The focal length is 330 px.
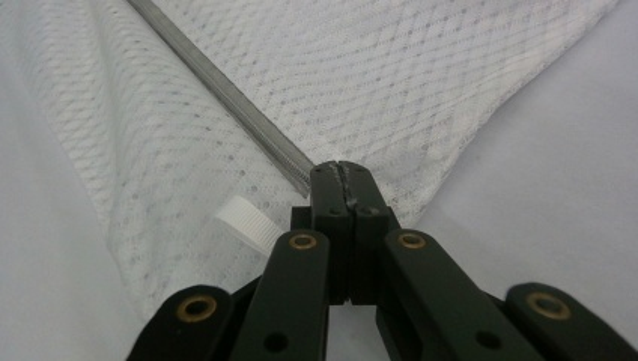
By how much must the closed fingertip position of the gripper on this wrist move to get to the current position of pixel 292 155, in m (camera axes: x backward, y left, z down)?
(-0.002, 0.018, -0.017)

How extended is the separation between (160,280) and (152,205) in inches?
1.03

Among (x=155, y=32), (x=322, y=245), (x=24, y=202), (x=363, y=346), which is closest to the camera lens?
(x=322, y=245)

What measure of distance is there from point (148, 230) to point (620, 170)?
152 mm

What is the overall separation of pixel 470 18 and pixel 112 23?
18.5cm

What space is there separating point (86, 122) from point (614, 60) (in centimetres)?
22.0

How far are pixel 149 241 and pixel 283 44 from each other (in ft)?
0.348

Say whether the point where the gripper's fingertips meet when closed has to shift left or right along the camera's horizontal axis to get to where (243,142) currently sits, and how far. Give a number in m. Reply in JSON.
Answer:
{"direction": "left", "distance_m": 0.037}

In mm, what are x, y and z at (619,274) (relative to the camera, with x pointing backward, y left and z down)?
(-89, -83, 26)

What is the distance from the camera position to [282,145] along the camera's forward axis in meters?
0.118

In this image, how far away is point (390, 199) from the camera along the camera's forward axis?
0.097 metres

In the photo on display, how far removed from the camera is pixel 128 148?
127 mm

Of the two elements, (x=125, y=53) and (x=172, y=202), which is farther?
(x=125, y=53)

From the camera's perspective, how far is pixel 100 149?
0.141m

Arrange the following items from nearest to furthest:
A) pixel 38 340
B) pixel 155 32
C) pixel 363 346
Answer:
pixel 363 346 < pixel 38 340 < pixel 155 32

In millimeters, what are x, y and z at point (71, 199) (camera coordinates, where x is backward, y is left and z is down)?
(-127, 97, 7)

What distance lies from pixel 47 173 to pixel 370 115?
0.140m

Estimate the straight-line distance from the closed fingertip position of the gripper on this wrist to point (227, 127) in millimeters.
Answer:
56

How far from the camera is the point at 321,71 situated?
0.139m

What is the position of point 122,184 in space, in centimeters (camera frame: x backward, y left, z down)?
(-12.1, 7.3, 0.1)

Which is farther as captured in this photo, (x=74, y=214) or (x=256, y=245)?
(x=74, y=214)

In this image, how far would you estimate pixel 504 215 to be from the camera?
101 mm

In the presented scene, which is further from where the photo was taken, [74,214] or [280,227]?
[74,214]

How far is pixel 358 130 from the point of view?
0.371 ft

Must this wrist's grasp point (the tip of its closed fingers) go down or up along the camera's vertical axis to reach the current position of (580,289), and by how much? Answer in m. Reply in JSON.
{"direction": "down", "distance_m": 0.022}

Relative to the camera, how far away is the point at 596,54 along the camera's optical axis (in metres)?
0.121

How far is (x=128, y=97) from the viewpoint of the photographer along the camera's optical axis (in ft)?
0.471
